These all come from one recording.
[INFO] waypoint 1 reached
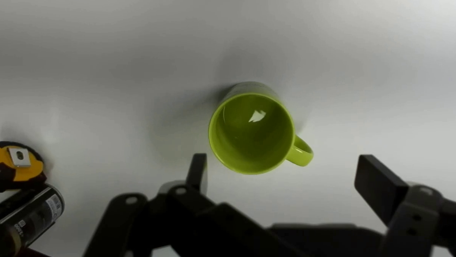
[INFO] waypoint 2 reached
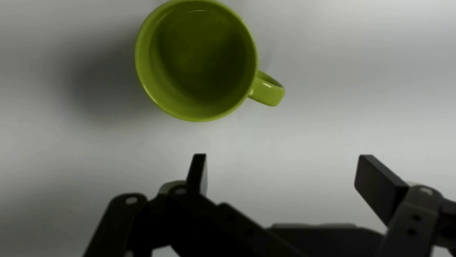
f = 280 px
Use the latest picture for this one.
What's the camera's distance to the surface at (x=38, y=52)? approximately 27.8cm
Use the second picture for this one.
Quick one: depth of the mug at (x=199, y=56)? approximately 28.1cm
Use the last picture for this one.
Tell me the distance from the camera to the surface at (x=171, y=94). approximately 23.6cm
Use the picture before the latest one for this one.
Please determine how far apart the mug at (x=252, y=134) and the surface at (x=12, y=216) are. approximately 31.4cm
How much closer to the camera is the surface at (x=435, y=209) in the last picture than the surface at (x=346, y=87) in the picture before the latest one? 24.3cm
